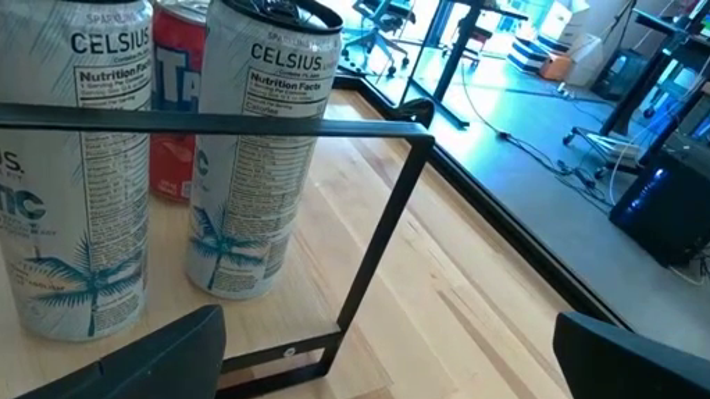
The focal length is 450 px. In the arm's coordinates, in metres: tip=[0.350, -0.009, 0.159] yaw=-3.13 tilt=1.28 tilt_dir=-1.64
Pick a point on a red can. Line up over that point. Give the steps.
Red can: pixel (166, 167)
Going straight down, the gripper lands: below the image
Offset right in the image ≈ -0.121 m
Offset up in the image ≈ 0.205 m
Image right, in the arm's axes = (cos(yaw), sin(yaw)) = (cos(-3.13), sin(-3.13)) = (-1.000, -0.012)
Image up, in the arm's axes = (-sin(yaw), cos(yaw)) = (0.012, -1.000)
Move = offset right × image right + offset up × image up = -0.121 × (-1.000, -0.012) + 0.205 × (0.012, -1.000) = (0.123, -0.204) m
Goal = tip + move = (0.350, -0.009) + (0.123, -0.204) = (0.473, -0.213) m
Distance to move = √(0.123² + (-0.204)²) = 0.238 m
Already lined up (within 0.02 m)? 0.238 ≥ 0.02, so no
